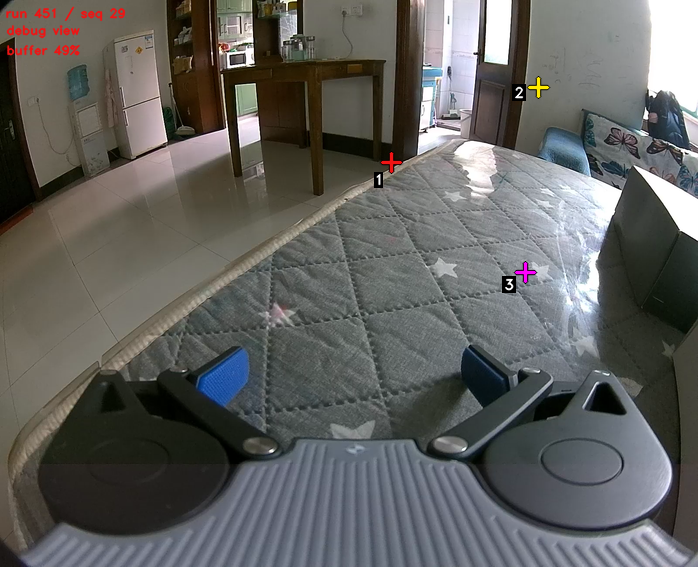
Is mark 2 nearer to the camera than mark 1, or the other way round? Mark 2.
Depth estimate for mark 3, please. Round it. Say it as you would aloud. Twenty-two centimetres.
